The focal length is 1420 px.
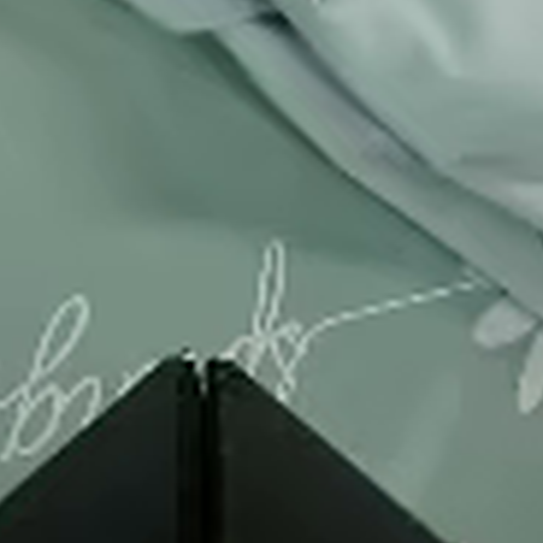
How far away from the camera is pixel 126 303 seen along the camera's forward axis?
370 millimetres

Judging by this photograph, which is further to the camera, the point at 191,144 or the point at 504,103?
the point at 504,103

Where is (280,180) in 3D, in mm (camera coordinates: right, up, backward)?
(2, 26, -399)

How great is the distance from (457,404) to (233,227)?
0.328ft

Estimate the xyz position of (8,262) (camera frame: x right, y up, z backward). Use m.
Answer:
(-0.065, 0.002, -0.350)

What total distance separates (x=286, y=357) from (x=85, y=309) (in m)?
0.07

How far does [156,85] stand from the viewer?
374mm

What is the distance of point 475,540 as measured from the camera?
1.466ft

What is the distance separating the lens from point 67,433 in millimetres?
360

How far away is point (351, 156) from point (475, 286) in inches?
2.50

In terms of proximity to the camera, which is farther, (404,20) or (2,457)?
(404,20)

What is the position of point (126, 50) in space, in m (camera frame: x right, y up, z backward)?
(-0.038, 0.058, -0.369)

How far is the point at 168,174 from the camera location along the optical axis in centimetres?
37.6

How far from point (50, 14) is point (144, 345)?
0.09 m

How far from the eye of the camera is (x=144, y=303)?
373mm

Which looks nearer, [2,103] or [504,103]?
[2,103]

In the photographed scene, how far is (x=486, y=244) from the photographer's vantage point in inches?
17.55

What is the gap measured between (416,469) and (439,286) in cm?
5.6

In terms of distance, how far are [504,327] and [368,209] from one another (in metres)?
0.07

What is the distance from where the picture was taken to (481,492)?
0.45 meters

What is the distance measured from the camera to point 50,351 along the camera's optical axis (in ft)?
1.17
